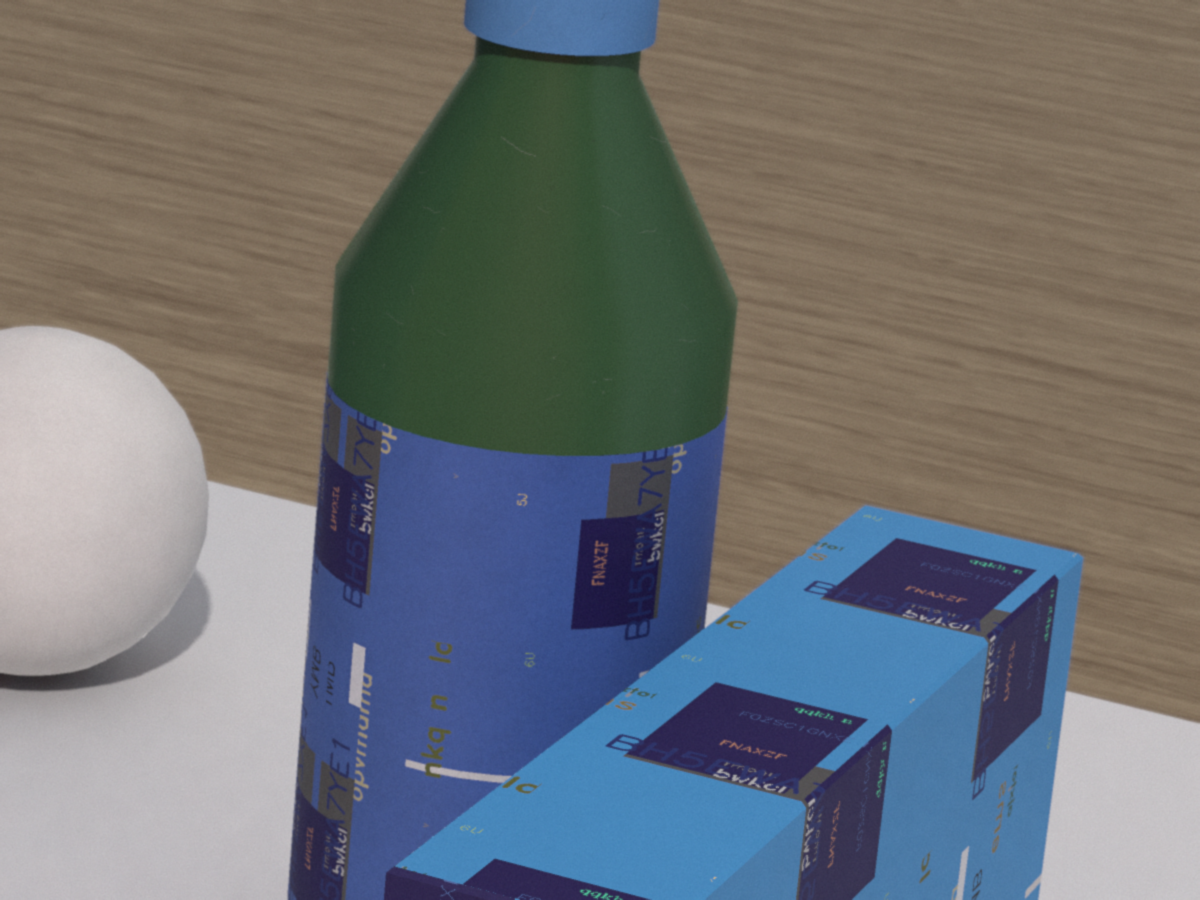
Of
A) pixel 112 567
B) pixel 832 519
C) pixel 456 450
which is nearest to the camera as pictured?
pixel 456 450

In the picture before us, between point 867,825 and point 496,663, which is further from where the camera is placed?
point 496,663

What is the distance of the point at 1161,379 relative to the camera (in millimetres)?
3855

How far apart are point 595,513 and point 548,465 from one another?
0.01m

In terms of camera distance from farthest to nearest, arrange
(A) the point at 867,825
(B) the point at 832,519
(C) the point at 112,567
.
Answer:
(B) the point at 832,519 → (C) the point at 112,567 → (A) the point at 867,825

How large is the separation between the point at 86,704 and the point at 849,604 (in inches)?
8.74

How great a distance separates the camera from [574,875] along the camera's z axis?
1.945 ft

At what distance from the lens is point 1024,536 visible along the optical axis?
3.44 meters

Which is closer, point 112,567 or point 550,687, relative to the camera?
point 550,687

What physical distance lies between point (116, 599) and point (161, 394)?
4.1 centimetres

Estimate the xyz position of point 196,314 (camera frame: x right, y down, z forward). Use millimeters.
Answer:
(-332, -112, 3783)

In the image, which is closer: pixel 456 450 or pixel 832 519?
pixel 456 450

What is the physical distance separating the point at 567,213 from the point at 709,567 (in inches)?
2.72

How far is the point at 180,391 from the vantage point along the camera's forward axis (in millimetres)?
3589

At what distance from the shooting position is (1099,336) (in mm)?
3958

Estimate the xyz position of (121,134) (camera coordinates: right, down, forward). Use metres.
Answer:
(-0.447, -0.295, 4.295)

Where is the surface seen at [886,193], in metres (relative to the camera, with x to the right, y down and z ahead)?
(0.271, -0.243, 4.343)

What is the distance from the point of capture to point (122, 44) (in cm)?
462.2

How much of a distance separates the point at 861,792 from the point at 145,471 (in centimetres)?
24.6

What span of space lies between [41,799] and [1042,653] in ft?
0.67

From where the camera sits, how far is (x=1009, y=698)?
2.320 ft

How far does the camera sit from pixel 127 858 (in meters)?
0.81

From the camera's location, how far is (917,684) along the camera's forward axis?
0.67 metres
